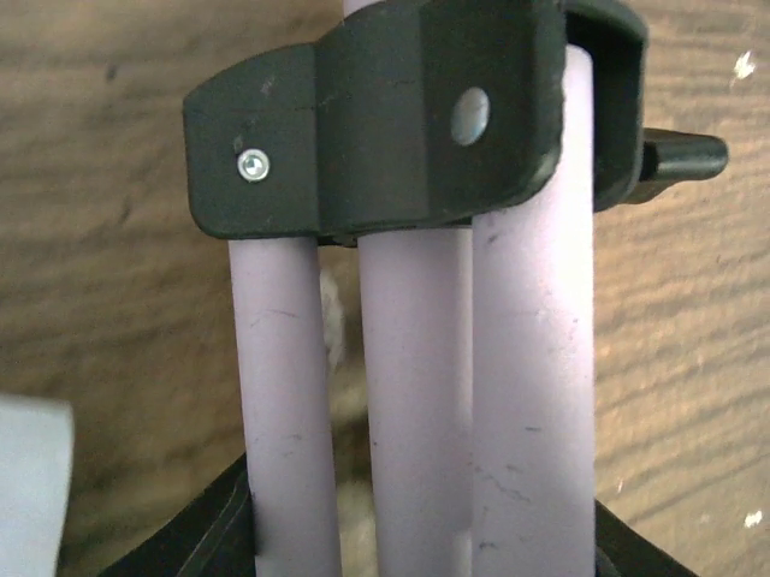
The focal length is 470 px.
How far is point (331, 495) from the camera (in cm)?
7.5
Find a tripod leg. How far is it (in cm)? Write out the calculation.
Position in the image: (277, 295)
Edges: (243, 412), (327, 405)
Size in pixels = √((327 − 243)² + (412 − 405)²) = 84 px
Real size ≈ 1.3 cm
Depth = focal length × real size ÷ size in pixels = 470 × 1.3 ÷ 84 = 7.3 cm
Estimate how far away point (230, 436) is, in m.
0.095
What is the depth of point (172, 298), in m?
0.090
